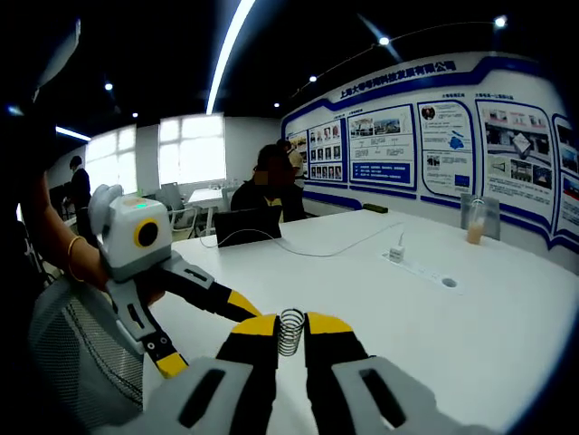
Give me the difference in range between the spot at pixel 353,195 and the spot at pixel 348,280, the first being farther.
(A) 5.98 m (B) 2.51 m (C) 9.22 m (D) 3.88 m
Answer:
(B) 2.51 m
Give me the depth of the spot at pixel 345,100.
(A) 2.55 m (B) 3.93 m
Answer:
(A) 2.55 m
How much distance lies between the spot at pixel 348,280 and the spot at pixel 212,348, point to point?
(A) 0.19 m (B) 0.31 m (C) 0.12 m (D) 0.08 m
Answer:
(B) 0.31 m
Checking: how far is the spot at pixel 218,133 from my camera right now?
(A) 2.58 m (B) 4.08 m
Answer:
(B) 4.08 m
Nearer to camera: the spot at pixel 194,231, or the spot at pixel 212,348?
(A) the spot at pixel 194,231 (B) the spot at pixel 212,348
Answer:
(B) the spot at pixel 212,348
